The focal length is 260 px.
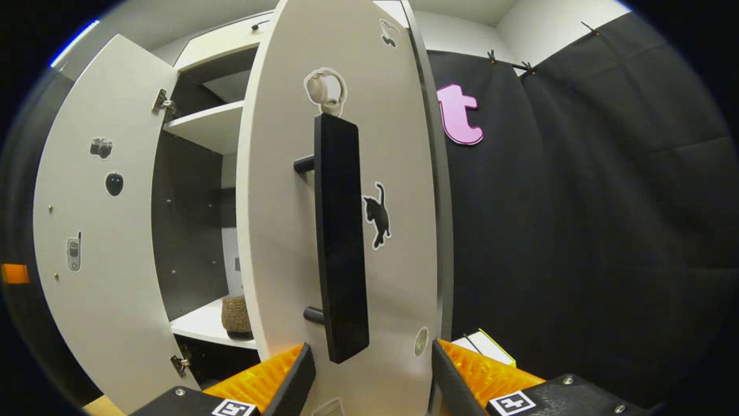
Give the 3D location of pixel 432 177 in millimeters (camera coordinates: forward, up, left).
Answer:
(330, 48, -85)

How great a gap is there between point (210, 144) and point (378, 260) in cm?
60.5

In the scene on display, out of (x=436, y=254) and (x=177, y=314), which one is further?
(x=177, y=314)

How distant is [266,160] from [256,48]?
476mm

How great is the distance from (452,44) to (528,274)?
4.278 ft

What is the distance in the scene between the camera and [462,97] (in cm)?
83.6

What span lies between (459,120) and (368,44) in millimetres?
683

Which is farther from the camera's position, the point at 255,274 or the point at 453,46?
the point at 453,46

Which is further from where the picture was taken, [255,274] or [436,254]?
[436,254]

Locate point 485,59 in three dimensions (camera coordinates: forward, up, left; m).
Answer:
(0.923, 0.824, -0.556)

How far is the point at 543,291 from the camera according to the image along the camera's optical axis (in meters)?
0.727

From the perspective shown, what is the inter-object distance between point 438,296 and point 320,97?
30.0 cm

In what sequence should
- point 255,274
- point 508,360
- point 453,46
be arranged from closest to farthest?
point 255,274 < point 508,360 < point 453,46

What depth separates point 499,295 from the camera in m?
0.738

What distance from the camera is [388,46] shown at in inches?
10.88

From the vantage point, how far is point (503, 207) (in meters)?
0.781

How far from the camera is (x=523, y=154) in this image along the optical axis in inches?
31.93

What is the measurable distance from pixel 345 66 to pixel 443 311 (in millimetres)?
351

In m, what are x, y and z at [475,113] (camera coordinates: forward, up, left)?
(0.840, 0.412, -0.400)

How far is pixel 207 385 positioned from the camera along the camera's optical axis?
353 millimetres

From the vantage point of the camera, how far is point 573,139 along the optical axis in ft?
2.323

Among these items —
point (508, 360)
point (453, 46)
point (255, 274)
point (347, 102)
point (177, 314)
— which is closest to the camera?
point (255, 274)

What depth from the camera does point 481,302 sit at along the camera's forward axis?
0.738 meters
